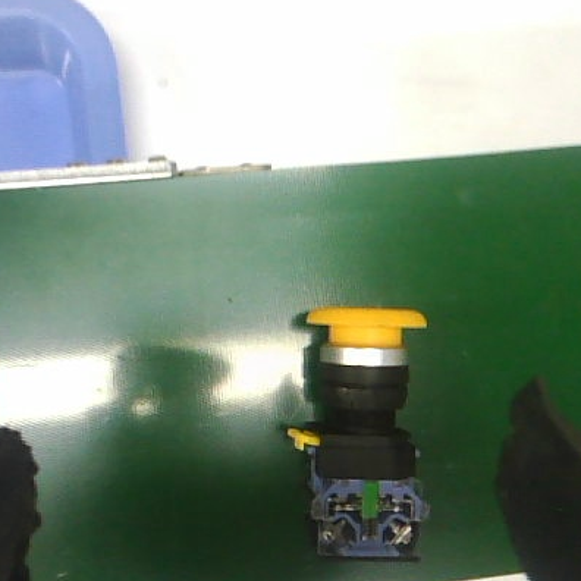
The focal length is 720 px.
required lateral move for the green tray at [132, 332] - Left.
end effector to the green tray axial - 12 cm.
